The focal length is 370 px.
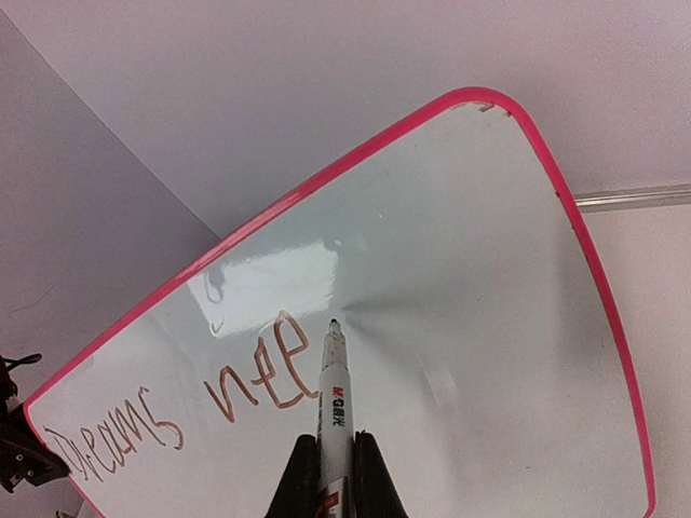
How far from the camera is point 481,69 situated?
33.6 cm

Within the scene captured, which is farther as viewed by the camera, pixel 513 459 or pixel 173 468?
pixel 173 468

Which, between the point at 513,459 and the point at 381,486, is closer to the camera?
the point at 381,486

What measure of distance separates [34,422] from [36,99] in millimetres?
666

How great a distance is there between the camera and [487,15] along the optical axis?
0.285 metres

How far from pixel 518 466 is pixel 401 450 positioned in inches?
2.64

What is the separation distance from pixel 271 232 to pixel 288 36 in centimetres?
34.6

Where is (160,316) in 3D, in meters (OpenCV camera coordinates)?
(-0.089, 0.028, 0.172)

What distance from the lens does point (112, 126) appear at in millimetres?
663

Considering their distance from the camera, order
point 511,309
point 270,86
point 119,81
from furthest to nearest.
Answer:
point 119,81, point 270,86, point 511,309

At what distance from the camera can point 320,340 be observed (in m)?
0.162

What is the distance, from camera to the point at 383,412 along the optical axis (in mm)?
165

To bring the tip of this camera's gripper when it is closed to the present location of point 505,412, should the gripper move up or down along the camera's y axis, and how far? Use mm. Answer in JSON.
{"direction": "down", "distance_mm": 22}

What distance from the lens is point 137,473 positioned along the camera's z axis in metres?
0.205

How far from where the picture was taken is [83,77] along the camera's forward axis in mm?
554

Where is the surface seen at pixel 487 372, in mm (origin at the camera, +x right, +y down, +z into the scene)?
(67, 51, 153)

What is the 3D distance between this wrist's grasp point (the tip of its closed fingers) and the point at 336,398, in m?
0.016

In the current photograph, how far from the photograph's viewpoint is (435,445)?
0.166 meters

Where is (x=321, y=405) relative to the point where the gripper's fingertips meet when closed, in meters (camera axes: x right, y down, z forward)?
(-0.007, -0.008, 0.012)

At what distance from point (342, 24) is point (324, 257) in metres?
0.325

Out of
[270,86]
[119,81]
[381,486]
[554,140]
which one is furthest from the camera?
[119,81]

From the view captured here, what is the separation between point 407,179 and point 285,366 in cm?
9.9

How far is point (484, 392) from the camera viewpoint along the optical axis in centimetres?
15.6

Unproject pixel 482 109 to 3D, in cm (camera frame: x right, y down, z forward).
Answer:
(5.6, -5.8, 12.8)

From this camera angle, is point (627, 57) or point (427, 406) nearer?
point (427, 406)

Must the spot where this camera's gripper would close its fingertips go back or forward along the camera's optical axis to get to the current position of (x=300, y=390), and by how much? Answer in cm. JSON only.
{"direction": "forward", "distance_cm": 7.5}

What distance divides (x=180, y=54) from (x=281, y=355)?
19.39 inches
